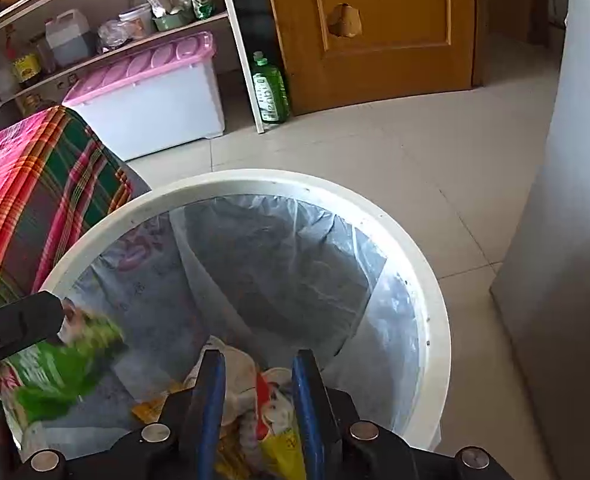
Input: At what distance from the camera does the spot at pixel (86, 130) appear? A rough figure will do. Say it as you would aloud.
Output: thirty-nine centimetres
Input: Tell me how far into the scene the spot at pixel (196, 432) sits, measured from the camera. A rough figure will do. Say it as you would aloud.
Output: seven centimetres
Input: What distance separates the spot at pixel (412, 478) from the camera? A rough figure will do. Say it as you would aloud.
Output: six centimetres
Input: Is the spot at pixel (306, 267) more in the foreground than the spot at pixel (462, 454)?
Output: nope
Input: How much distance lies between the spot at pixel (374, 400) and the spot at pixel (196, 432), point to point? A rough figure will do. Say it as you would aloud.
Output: fifteen centimetres
